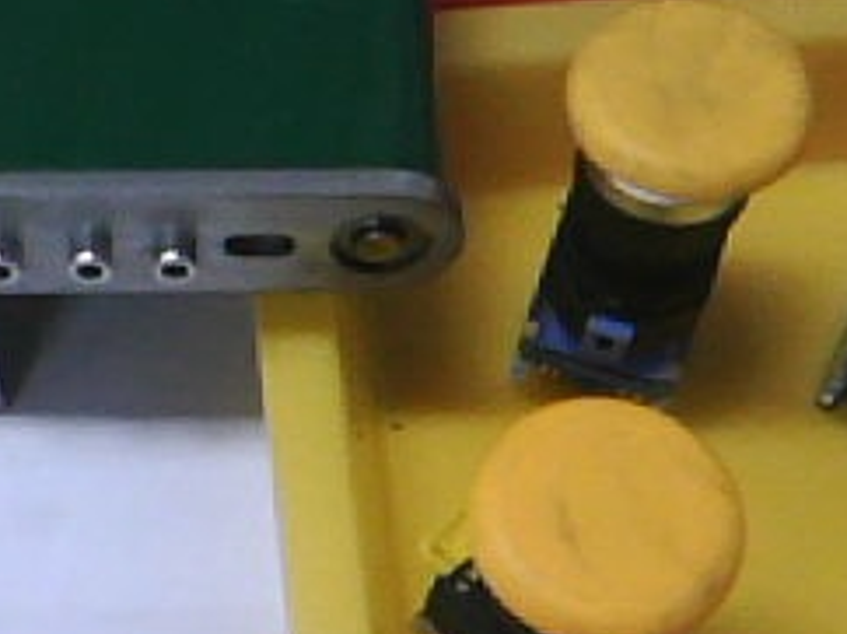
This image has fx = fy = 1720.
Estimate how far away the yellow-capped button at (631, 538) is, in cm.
23.3
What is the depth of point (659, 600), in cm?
23.4
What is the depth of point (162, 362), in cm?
33.9
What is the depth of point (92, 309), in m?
0.345
